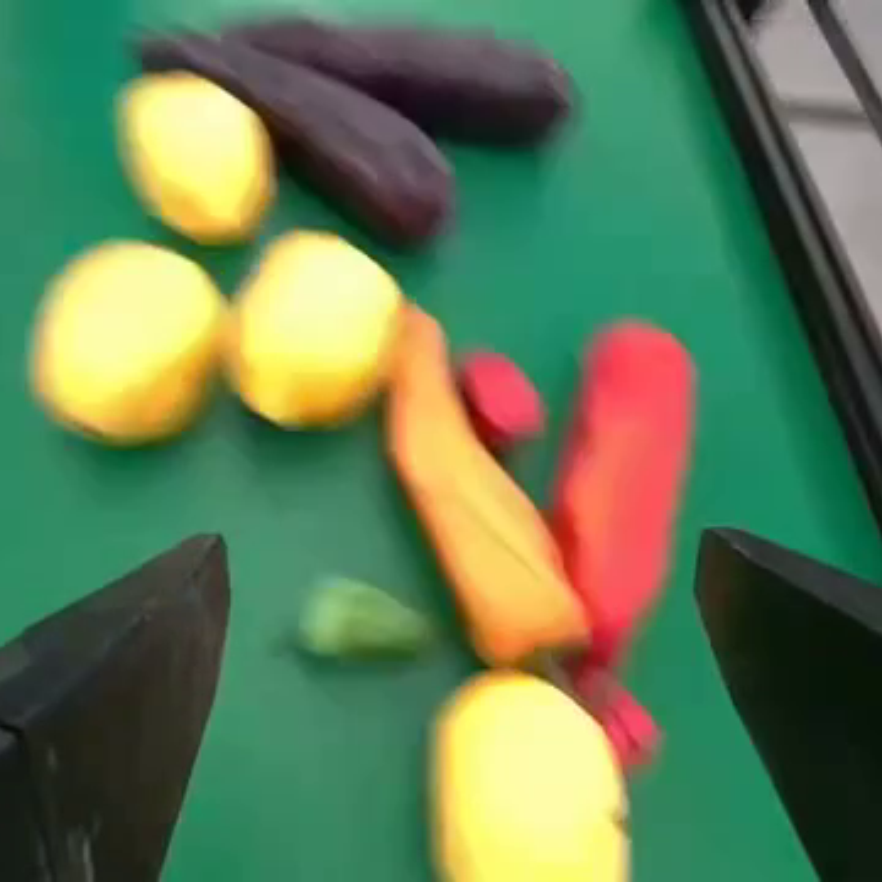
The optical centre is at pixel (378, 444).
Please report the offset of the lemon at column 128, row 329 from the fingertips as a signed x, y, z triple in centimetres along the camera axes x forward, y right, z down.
13.4, -8.5, -5.3
